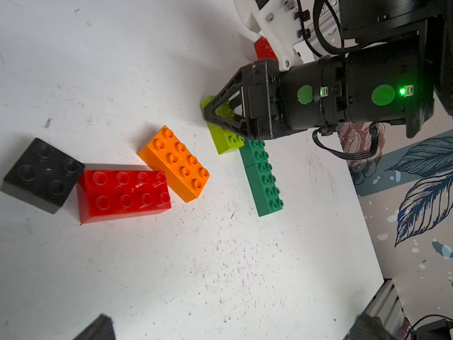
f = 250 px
With sorted(objs, key=lambda o: -o.x), would the glossy black square brick at pixel (40,178) appear after or before a detection at the image's centre column?
after

A stop to keep the glossy black square brick at pixel (40,178) from being shoved away by the gripper should go on which side of the glossy black square brick at pixel (40,178), left or right, in the camera's view?
left

